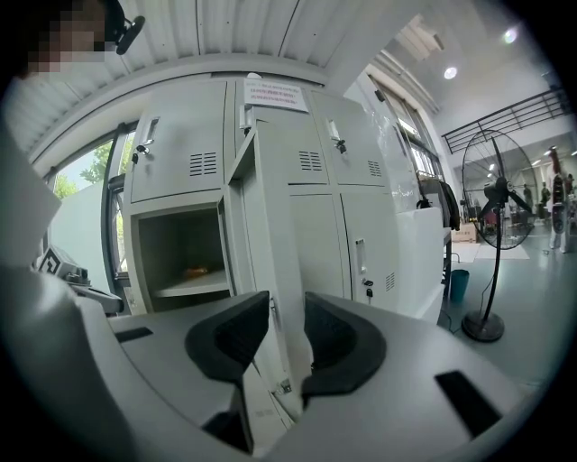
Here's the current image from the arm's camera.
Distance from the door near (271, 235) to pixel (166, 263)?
About 55.0 cm
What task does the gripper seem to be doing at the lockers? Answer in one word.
Opening
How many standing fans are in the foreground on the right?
Just one
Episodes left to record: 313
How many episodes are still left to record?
313 episodes
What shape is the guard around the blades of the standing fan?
Round
